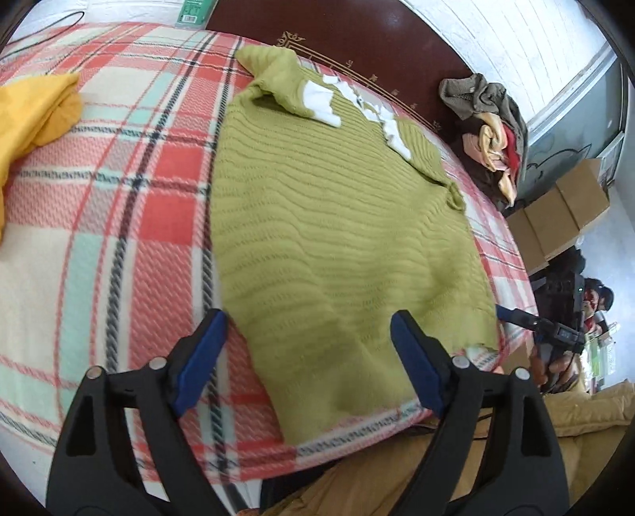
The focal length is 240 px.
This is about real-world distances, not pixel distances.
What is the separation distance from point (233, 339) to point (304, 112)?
0.227 m

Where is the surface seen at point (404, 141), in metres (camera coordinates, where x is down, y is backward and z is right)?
(-0.188, -0.366, 0.165)

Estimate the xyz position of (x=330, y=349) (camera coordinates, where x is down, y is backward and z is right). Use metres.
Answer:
(0.051, -0.119, 0.012)

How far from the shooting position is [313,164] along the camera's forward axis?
20.8cm

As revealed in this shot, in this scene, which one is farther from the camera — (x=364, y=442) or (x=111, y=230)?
(x=364, y=442)

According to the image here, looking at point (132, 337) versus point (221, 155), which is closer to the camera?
point (132, 337)

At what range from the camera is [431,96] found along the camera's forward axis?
0.511 m

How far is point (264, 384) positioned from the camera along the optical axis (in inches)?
4.29

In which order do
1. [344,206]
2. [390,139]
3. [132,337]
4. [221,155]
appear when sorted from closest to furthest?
[132,337], [221,155], [344,206], [390,139]

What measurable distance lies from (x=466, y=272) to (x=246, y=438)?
0.831 feet

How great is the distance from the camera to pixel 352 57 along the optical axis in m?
0.419

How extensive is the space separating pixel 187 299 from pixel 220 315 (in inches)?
0.94

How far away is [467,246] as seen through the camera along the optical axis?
305 mm

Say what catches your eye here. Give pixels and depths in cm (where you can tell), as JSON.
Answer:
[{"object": "dark headboard", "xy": [357, 35]}, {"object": "yellow garment", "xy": [35, 115]}, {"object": "green sweater", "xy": [337, 222], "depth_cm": 19.0}]

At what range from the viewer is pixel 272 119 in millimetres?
208

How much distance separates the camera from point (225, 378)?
10.4cm

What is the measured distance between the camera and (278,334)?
116 millimetres

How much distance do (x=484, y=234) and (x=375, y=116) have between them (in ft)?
1.116
